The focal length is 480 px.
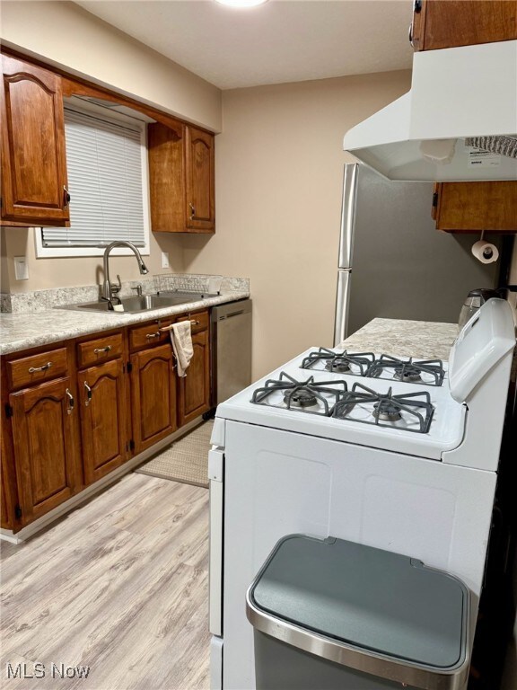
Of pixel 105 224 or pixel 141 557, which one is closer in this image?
pixel 141 557

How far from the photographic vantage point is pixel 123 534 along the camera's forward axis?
88.1 inches

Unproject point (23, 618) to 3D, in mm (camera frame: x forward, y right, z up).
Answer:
(1737, -856, -997)

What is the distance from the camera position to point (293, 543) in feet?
3.46

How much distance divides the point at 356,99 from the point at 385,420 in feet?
10.1

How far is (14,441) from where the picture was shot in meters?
2.02

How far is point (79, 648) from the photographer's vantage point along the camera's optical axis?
5.31 ft

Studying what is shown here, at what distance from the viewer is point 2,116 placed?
2.15 metres

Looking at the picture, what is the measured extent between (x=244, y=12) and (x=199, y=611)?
281 cm

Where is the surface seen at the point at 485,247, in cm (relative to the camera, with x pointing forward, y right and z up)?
(247, 118, 51)

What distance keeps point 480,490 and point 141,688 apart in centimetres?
123

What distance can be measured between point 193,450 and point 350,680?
2.38 metres

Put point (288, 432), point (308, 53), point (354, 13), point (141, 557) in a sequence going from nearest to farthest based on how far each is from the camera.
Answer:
point (288, 432)
point (141, 557)
point (354, 13)
point (308, 53)

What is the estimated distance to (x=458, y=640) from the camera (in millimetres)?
799

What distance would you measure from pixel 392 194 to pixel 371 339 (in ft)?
3.59

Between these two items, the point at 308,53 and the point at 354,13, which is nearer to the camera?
the point at 354,13

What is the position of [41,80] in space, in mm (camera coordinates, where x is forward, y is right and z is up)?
(2311, -1051, 1282)

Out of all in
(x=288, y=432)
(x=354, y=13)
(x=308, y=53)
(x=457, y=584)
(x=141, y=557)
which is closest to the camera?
(x=457, y=584)

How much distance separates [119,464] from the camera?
8.87 feet

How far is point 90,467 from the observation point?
2.46 metres

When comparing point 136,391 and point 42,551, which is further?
point 136,391

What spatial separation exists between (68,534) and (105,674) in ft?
2.70

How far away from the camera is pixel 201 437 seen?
3.38m
